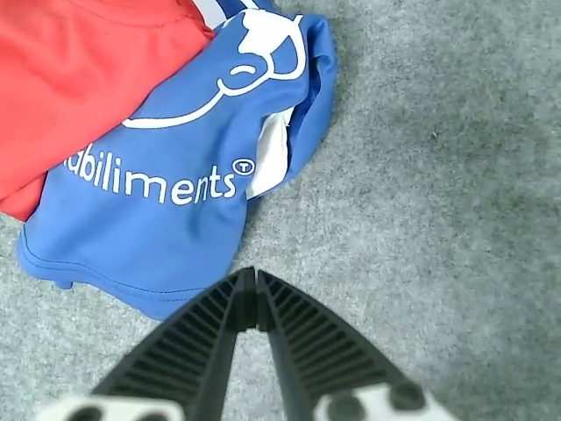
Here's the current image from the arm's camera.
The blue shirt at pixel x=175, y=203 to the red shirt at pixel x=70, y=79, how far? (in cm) Around 8 centimeters.
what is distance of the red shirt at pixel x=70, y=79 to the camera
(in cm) Depth: 20 centimeters.
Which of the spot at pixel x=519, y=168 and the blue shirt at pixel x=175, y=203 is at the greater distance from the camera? The spot at pixel x=519, y=168 is the more distant one.
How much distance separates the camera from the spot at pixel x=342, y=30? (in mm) That's 248 millimeters.
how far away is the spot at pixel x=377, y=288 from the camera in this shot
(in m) 0.26 meters.
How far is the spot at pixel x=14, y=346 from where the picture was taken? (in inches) Depth: 12 inches.
